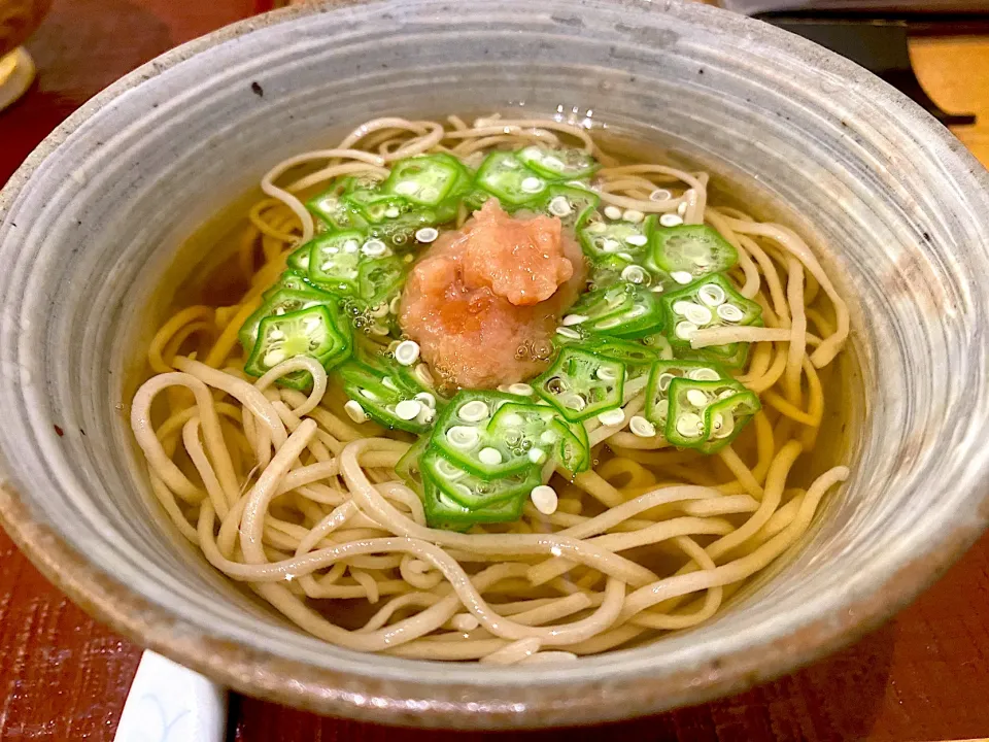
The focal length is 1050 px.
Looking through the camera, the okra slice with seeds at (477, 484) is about 0.190 m away.
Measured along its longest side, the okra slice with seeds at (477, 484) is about 0.020 m.
